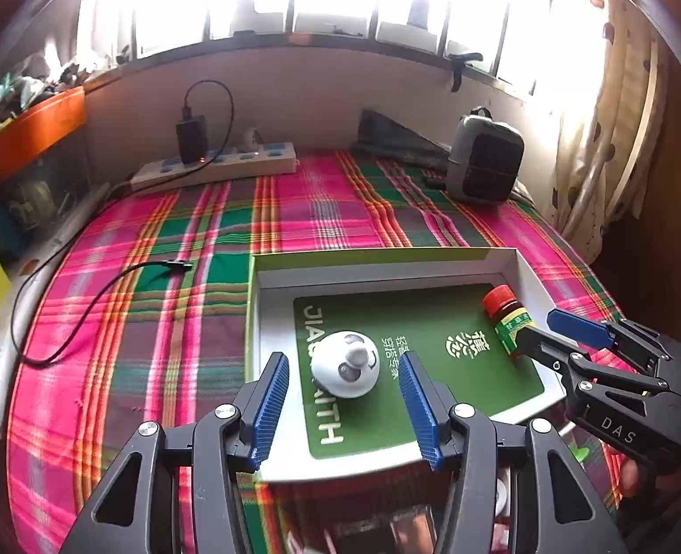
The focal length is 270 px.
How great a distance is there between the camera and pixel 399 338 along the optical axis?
189 mm

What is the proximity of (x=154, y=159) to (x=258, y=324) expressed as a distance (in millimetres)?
425

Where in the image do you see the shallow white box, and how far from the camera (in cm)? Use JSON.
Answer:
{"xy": [387, 264], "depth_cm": 21.3}

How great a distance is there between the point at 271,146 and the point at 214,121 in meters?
0.12

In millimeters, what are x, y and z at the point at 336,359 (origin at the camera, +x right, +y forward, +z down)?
(-2, 151, 47)

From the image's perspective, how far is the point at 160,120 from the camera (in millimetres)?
335

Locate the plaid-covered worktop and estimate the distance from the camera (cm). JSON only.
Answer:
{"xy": [152, 281], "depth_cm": 20.3}

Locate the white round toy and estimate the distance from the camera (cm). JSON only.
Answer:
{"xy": [346, 370], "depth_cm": 14.7}

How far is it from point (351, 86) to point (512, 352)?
1.489ft

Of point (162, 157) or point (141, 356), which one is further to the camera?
point (162, 157)

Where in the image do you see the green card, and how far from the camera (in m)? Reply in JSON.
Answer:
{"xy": [475, 385], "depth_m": 0.165}

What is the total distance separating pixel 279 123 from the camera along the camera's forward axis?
40.9 centimetres

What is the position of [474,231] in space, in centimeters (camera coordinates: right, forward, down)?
(17.0, 31.4, -5.9)

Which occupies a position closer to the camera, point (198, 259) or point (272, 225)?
point (198, 259)

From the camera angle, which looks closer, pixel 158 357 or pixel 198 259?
pixel 158 357

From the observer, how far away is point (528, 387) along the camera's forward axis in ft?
0.54

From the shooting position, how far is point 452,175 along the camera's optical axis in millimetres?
346

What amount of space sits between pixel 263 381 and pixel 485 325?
0.19 meters

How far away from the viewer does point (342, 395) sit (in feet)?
0.47

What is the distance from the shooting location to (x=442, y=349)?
184 mm

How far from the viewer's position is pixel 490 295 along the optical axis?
0.20m
